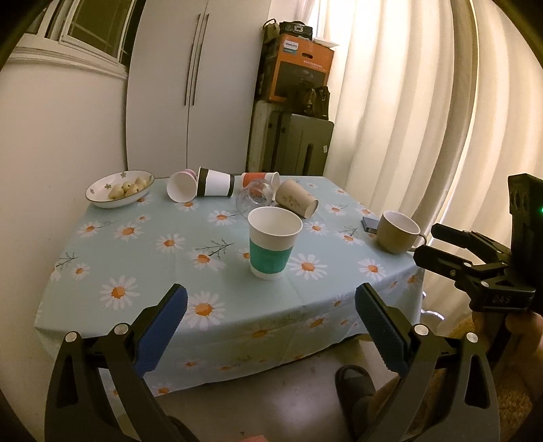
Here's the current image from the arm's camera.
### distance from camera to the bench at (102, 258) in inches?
10.7

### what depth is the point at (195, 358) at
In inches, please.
9.9

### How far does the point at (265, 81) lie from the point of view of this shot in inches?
50.3

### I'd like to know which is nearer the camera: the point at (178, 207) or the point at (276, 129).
point at (178, 207)

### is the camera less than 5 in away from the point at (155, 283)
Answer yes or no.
no

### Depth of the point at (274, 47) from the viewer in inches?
42.3

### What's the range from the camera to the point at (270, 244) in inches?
10.5

